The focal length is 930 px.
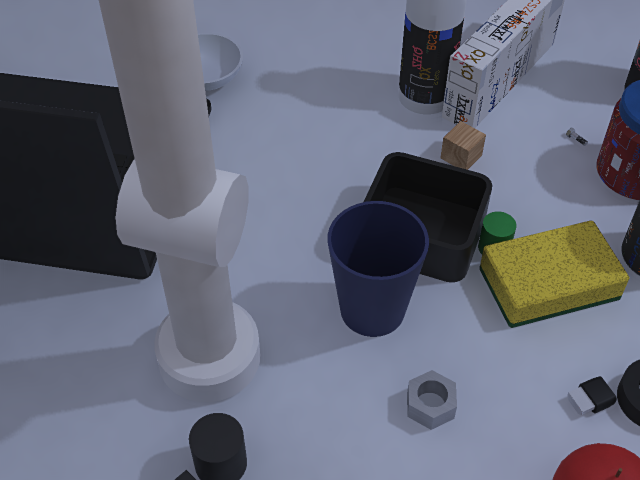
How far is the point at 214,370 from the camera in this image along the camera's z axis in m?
0.75

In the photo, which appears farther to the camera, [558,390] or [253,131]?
[253,131]

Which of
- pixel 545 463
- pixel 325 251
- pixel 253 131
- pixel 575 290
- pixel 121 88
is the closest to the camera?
pixel 121 88

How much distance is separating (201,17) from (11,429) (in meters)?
0.55

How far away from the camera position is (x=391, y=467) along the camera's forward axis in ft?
2.42

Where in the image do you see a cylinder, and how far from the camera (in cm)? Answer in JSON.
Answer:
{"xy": [218, 447], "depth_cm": 70.1}

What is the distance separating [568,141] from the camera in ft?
3.17

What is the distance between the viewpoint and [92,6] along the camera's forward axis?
3.639ft

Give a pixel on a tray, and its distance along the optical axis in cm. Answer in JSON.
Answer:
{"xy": [437, 207], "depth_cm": 90.6}

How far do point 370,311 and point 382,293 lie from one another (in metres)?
0.03

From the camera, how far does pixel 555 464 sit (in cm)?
74.0

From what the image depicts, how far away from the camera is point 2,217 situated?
80.2cm

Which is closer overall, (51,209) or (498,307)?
(51,209)

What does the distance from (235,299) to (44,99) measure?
0.33 m

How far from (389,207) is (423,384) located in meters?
0.15

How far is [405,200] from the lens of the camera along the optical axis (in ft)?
2.99

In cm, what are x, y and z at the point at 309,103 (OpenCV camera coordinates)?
(-1.1, -14.7, 100.3)

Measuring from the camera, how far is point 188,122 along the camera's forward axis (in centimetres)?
55.5

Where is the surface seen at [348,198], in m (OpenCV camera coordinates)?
(0.028, -0.041, 0.917)
